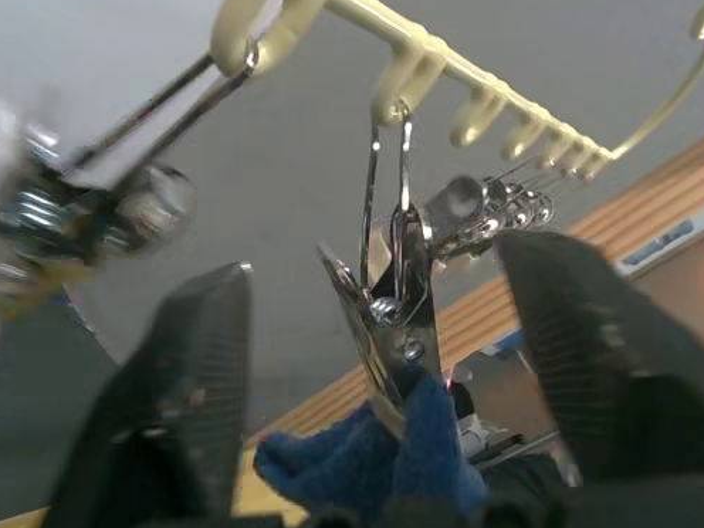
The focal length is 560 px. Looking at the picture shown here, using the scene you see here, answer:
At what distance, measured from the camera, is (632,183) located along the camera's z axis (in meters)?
0.432

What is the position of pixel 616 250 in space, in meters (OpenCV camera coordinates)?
(0.209, -0.011, 0.444)

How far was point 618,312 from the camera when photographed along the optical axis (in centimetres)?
7.7

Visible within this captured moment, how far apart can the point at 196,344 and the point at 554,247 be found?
0.059 metres

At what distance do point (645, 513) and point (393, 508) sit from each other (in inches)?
0.96

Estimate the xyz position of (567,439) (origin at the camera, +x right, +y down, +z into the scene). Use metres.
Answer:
(0.031, 0.025, 0.082)

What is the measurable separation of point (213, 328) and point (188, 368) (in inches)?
0.44

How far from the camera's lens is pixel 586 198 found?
457 millimetres

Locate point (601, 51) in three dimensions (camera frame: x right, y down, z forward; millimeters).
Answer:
(297, -253, 656)

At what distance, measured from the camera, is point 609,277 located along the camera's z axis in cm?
8.3

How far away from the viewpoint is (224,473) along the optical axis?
80 mm

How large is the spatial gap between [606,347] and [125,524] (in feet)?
0.213

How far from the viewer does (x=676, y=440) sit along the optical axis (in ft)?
0.232

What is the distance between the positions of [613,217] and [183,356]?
0.431 meters

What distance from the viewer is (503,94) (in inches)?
8.04

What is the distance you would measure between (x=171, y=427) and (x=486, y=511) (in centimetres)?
3.8

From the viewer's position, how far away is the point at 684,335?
0.074 meters

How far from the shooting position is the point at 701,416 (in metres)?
0.068
